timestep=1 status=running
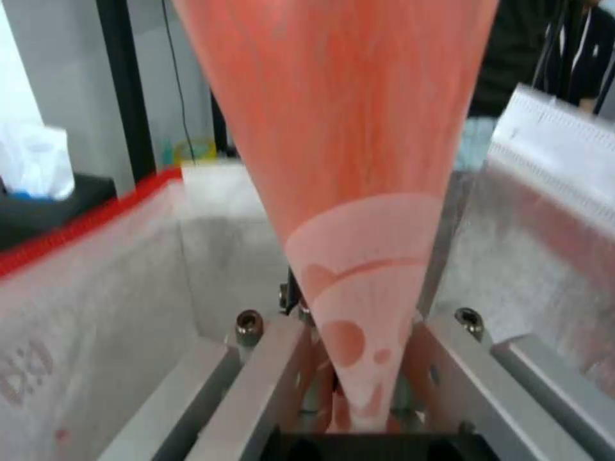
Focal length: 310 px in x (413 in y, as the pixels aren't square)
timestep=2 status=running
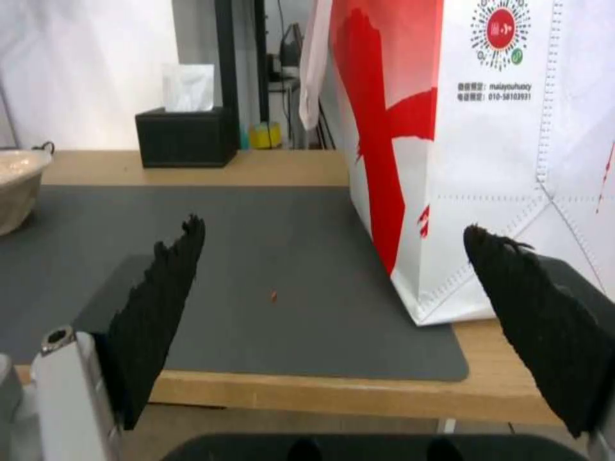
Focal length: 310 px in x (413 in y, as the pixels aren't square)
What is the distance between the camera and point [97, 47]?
Point [97, 47] sits about 836 mm away.

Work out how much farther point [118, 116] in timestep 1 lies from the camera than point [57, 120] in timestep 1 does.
That's about 147 mm.

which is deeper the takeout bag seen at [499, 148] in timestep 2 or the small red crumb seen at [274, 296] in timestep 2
The small red crumb is more distant.

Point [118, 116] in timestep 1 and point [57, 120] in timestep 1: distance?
Best guess: 157 mm.

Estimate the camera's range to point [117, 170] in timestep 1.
788 mm.

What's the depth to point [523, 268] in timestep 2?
That's 90 mm.

